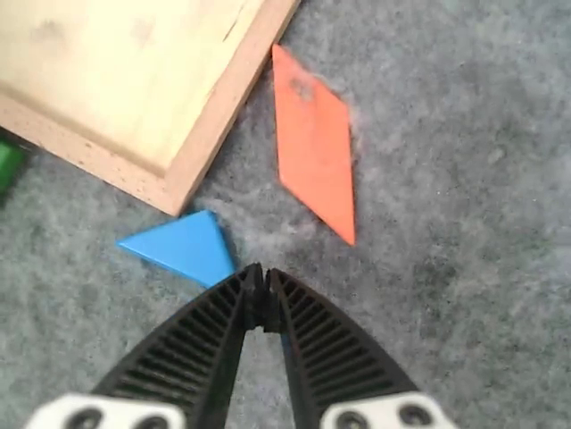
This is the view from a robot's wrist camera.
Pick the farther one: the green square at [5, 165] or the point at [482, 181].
the point at [482, 181]
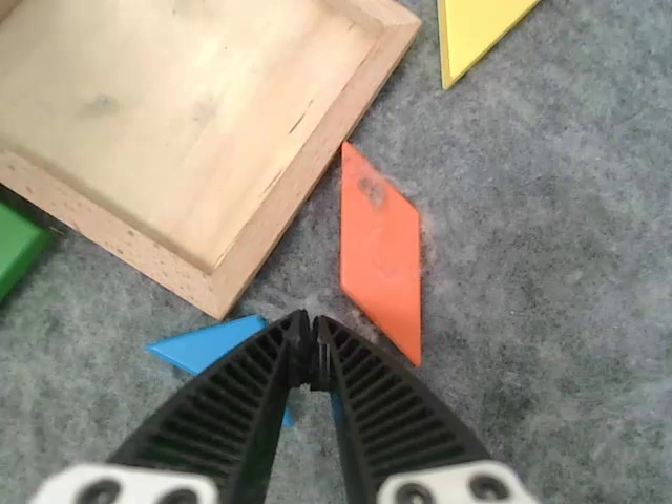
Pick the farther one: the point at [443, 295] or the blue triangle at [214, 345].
the point at [443, 295]
